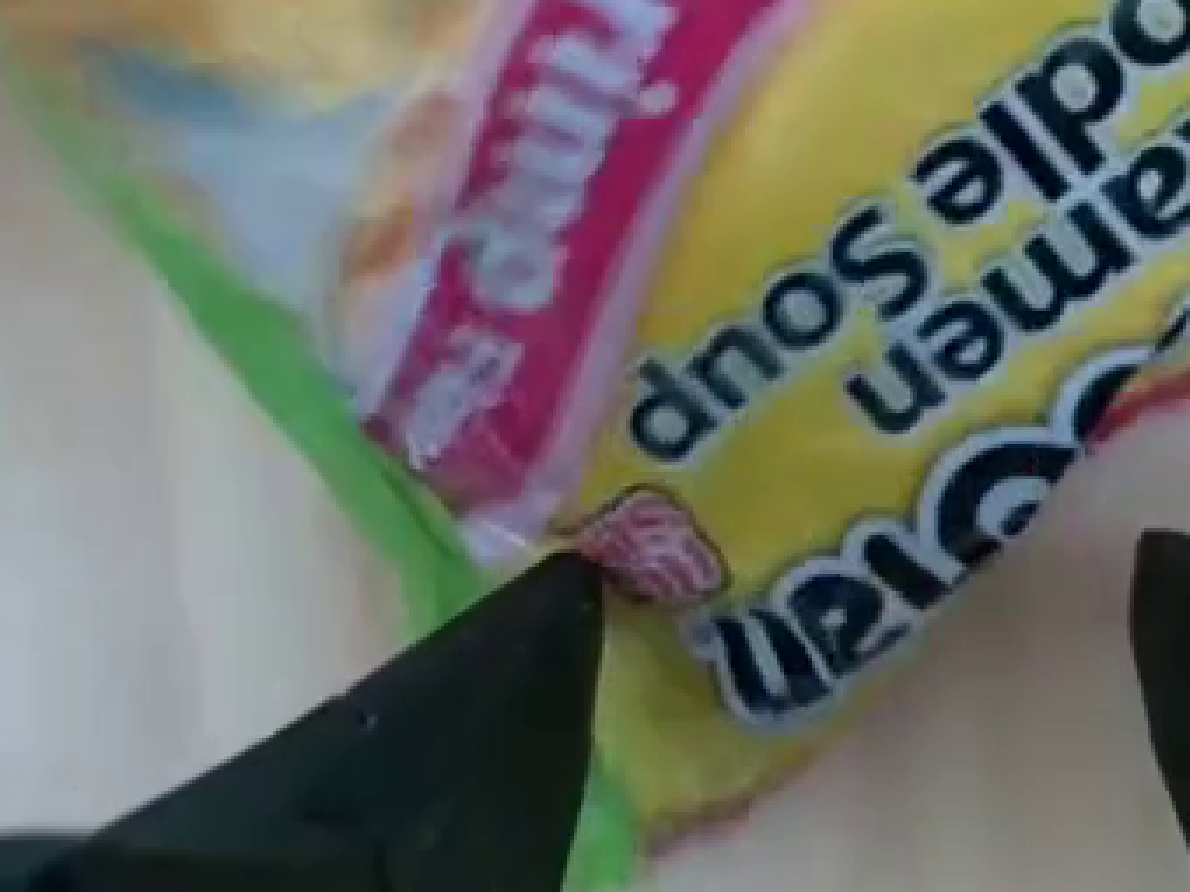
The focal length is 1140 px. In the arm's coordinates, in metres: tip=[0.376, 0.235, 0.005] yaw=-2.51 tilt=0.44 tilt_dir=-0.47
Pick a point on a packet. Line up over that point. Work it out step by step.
Packet: at (775, 134)
Where the gripper would land: (856, 602)
Error right in the image ≈ -0.005 m
Error up in the image ≈ 0.042 m
Image right, in the arm's axes = (cos(yaw), sin(yaw)) = (cos(-2.51), sin(-2.51)) = (-0.807, -0.590)
Image up, in the arm's axes = (-sin(yaw), cos(yaw)) = (0.590, -0.807)
Move = error right × image right + error up × image up = -0.005 × (-0.807, -0.590) + 0.042 × (0.590, -0.807) = (0.029, -0.031) m
Goal = tip + move = (0.376, 0.235) + (0.029, -0.031) = (0.405, 0.204) m
Distance to move = √(0.029² + (-0.031)²) = 0.042 m
Lined up before the move (within 0.02 m)? 0.042 ≥ 0.02, so no
